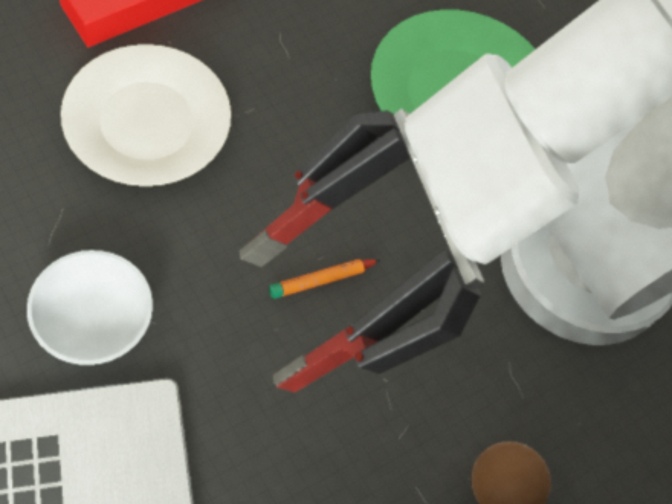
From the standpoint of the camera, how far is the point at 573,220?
0.727m

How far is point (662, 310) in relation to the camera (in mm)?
790

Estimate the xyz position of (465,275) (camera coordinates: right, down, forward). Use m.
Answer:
(0.060, 0.011, 0.451)

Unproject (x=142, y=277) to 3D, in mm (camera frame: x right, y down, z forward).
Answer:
(-151, 20, 743)

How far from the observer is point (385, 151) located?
502 millimetres

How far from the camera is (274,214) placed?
2.674 feet

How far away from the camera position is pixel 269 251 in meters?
0.549

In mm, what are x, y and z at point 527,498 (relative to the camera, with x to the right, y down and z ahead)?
(135, 174, 687)

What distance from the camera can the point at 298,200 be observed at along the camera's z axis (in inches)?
20.96

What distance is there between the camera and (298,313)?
30.63 inches

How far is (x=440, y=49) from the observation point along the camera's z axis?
91.3 centimetres

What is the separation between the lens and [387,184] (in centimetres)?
84.5
